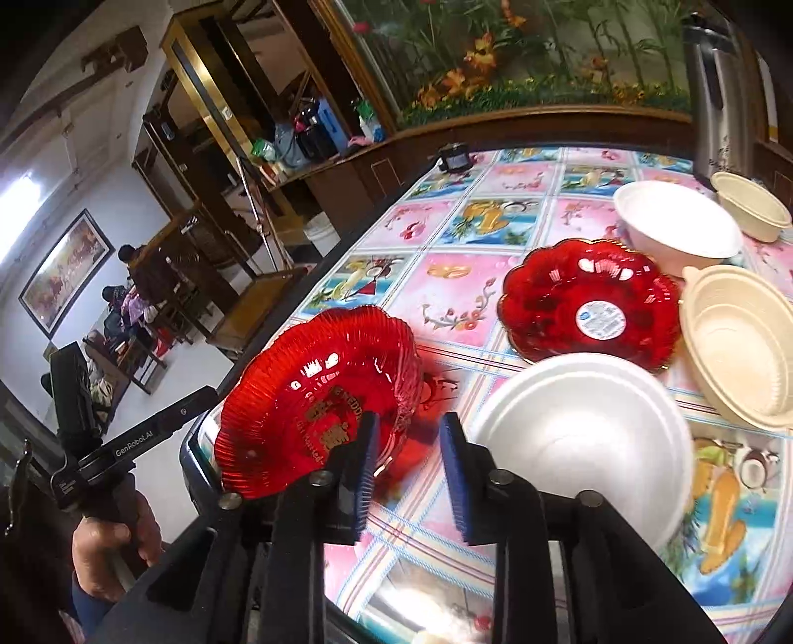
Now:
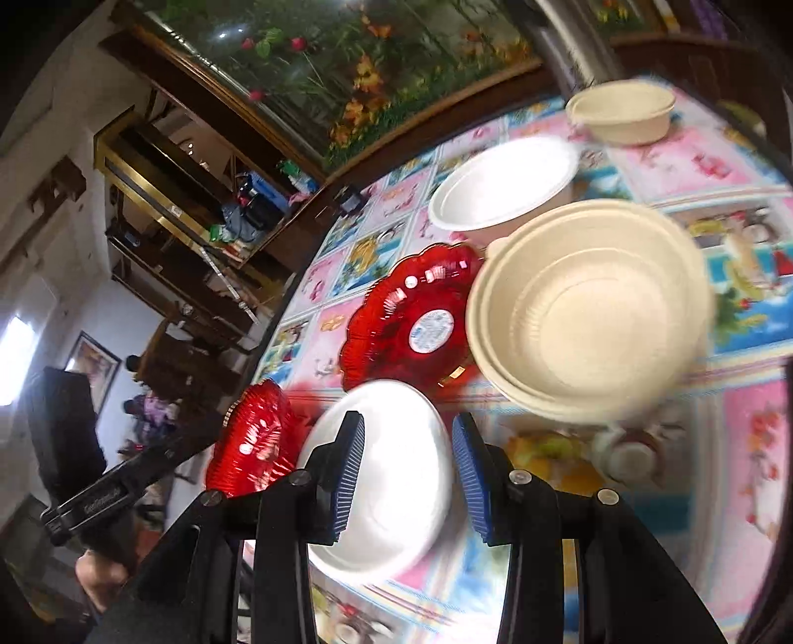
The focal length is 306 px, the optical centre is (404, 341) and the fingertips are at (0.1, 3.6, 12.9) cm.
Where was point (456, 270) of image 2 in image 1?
[633, 273]
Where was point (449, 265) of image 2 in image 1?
[626, 266]
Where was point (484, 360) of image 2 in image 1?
[703, 370]
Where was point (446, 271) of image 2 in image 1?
[622, 270]
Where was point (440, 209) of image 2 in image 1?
[625, 210]
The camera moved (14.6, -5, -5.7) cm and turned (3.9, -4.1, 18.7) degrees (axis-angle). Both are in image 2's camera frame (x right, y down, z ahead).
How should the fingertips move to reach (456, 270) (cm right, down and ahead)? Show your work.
In image 1: (633, 273)
Lens distortion: too large to triangulate
Estimated depth ≈ 26.1 cm
Right of the camera ≈ 4.6 cm
Down from the camera ≈ -6.3 cm
Offset = (right, down, depth) - fingertips = (4.6, -6.3, 26.1) - (0.1, 3.6, 12.9) = (4.5, -9.9, 13.2) cm
Between the fingers? no
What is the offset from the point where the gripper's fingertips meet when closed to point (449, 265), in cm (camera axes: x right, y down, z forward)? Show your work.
In image 1: (626, 266)
Lens distortion: too large to triangulate
Estimated depth ≈ 26.5 cm
Right of the camera ≈ 4.0 cm
Down from the camera ≈ -6.8 cm
Offset = (right, down, depth) - fingertips = (4.0, -6.8, 26.5) - (0.1, 3.6, 12.9) = (3.9, -10.4, 13.6) cm
Between the fingers? no
